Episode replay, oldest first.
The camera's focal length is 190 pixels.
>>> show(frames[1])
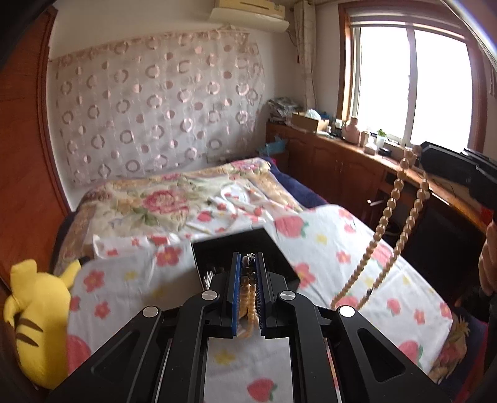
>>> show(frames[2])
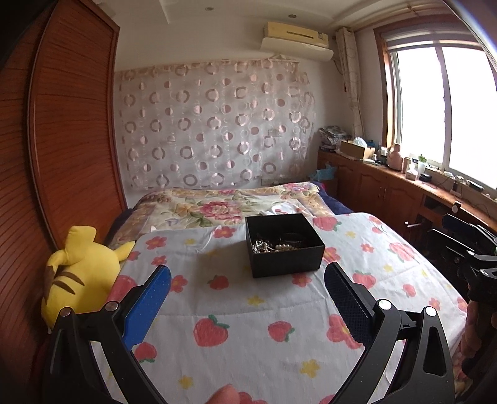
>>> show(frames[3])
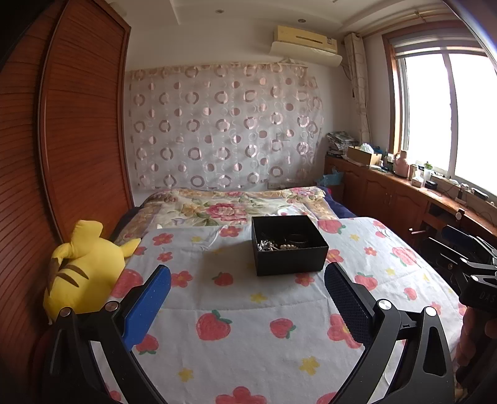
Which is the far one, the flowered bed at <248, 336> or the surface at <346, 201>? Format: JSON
{"result": "surface at <346, 201>"}
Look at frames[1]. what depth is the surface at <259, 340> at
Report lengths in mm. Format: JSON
{"result_mm": 216}
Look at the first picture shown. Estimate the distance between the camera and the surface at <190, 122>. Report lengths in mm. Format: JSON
{"result_mm": 1772}
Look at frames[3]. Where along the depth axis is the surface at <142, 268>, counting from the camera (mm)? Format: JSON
{"result_mm": 329}
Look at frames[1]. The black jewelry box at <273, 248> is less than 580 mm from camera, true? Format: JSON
{"result": true}
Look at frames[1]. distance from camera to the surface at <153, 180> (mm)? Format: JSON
{"result_mm": 1213}
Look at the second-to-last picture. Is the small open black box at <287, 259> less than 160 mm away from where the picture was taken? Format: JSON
{"result": false}
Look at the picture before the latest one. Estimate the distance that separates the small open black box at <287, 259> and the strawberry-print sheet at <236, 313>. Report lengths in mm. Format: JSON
{"result_mm": 122}
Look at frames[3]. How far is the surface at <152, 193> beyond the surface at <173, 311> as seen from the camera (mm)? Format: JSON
{"result_mm": 1856}
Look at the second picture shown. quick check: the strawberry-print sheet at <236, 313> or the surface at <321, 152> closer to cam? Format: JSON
{"result": "strawberry-print sheet at <236, 313>"}
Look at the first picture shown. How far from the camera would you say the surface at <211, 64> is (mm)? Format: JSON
{"result_mm": 1503}
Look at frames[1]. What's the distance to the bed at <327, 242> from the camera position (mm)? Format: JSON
{"result_mm": 383}
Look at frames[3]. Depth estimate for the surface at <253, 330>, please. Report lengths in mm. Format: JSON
{"result_mm": 226}
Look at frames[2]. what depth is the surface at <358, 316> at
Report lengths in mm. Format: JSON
{"result_mm": 66}
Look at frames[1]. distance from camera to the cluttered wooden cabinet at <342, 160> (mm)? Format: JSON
{"result_mm": 1382}
